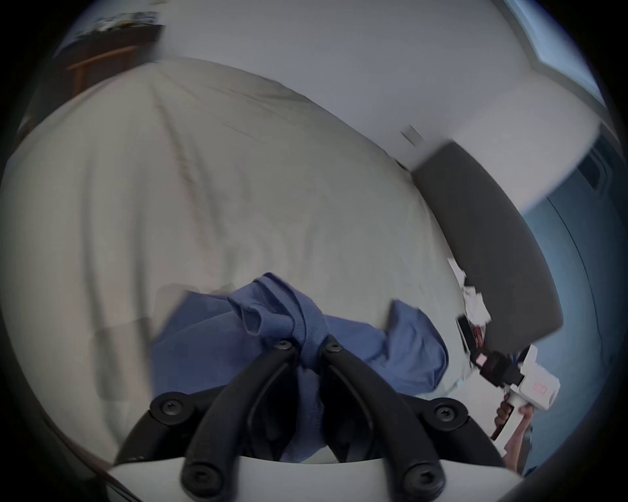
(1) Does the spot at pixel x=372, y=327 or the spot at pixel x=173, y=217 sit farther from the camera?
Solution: The spot at pixel x=372, y=327 lies farther out.
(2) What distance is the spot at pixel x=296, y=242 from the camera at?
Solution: I'd say 29.7 centimetres.
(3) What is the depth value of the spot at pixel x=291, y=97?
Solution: Roughly 76.4 centimetres.
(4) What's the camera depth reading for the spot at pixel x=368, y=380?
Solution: Roughly 5.9 centimetres from the viewpoint.
